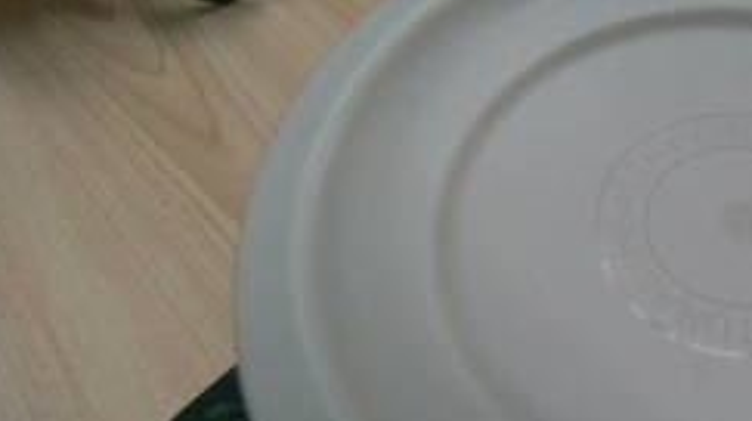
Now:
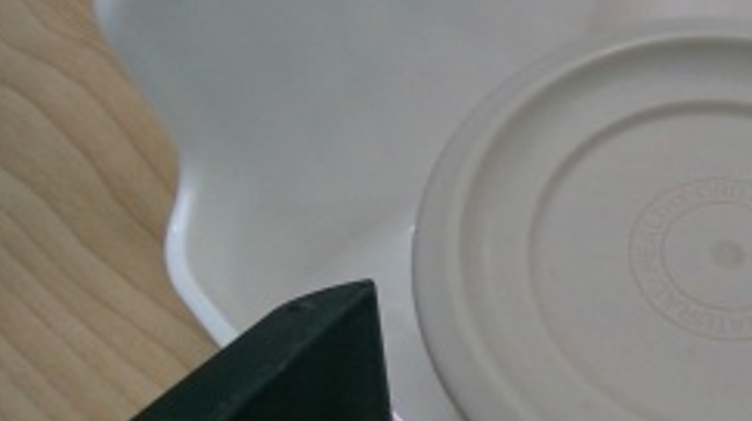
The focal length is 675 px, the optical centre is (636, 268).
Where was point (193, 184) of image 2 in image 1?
out of view
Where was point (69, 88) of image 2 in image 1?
out of view
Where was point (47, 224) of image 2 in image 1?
out of view
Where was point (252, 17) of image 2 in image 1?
out of view
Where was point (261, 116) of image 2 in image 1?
out of view
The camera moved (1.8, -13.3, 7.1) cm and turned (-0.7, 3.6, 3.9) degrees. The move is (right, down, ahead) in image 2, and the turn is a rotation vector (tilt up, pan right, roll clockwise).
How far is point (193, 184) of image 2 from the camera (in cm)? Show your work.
Match in image 1: out of view, so can't triangulate
Depth by eye: about 13.2 cm
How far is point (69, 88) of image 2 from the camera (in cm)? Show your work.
Match in image 1: out of view, so can't triangulate
Depth by eye: about 22.2 cm
